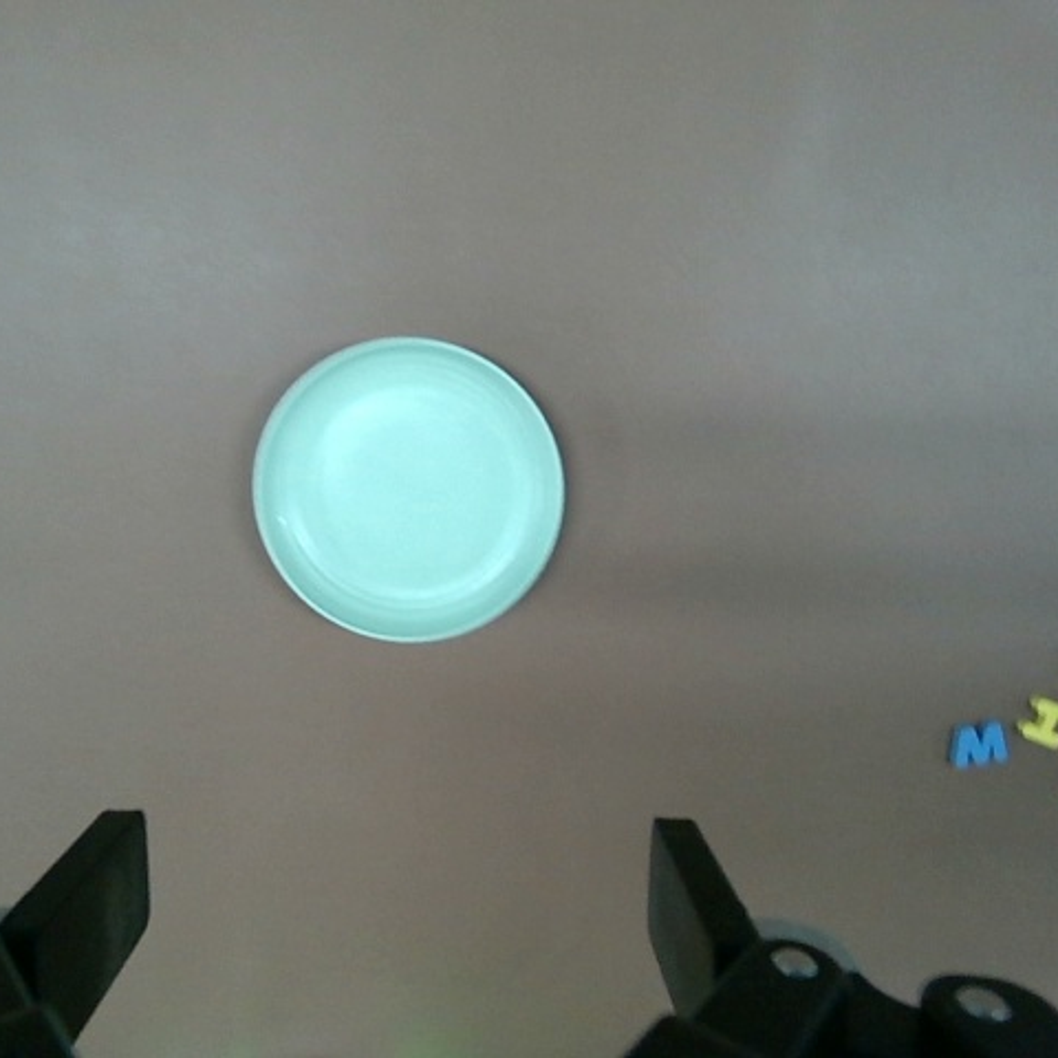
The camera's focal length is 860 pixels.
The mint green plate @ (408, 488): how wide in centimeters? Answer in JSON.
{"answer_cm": 20.3}
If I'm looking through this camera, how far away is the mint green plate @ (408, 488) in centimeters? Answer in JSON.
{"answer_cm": 57.7}
